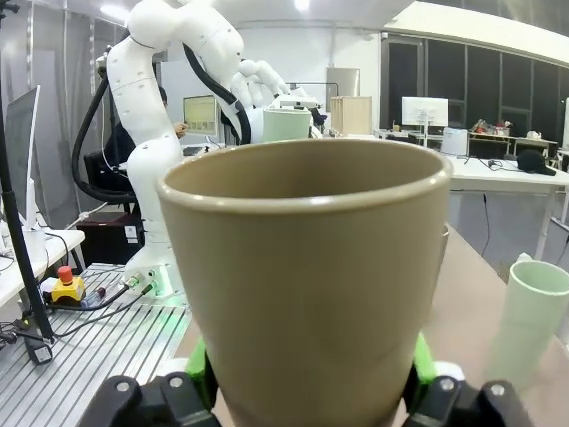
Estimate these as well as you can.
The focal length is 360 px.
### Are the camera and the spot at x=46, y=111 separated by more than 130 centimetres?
Yes

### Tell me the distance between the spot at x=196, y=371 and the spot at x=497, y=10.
Just about 718 centimetres.

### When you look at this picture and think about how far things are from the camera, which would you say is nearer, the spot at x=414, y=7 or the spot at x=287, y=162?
It looks like the spot at x=287, y=162 is nearer.

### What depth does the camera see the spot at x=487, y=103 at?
I'd say 587 centimetres.

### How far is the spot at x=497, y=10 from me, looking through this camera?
Somewhere near 488 centimetres.

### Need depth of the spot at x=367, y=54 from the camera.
It's about 556 centimetres away.

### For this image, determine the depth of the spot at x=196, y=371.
It's 9 centimetres away.

